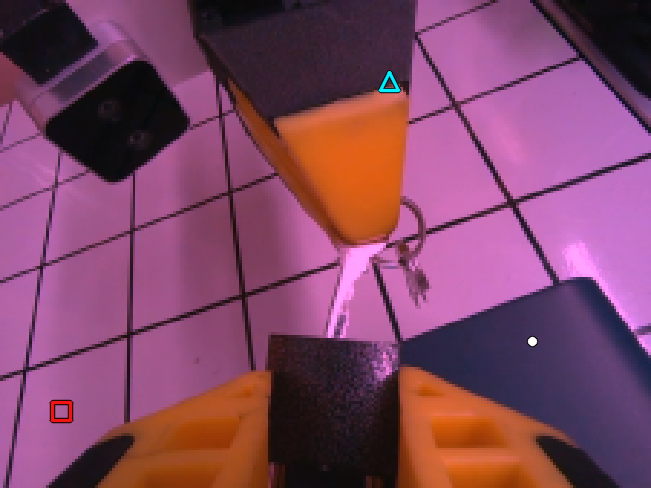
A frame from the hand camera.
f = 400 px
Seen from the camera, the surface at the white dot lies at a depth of 96 millimeters.
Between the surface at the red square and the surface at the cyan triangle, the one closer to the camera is the surface at the cyan triangle.
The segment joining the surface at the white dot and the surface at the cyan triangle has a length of 72 millimeters.
